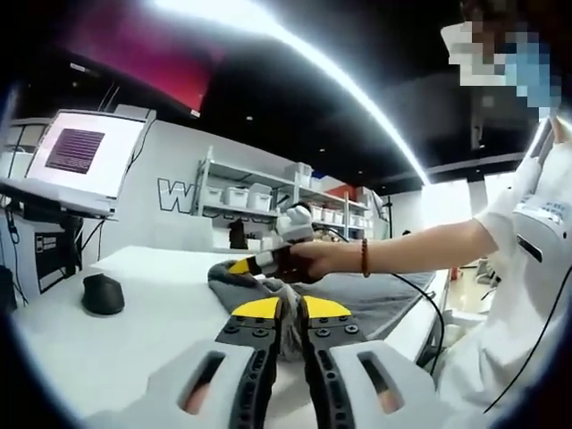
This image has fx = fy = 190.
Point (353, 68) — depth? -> 161.8 cm or so.
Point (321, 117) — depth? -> 260.6 cm or so.
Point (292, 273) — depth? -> 36.4 cm or so.
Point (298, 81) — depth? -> 194.1 cm or so.
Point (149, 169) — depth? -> 209.8 cm or so.
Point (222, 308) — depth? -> 23.0 cm or so.
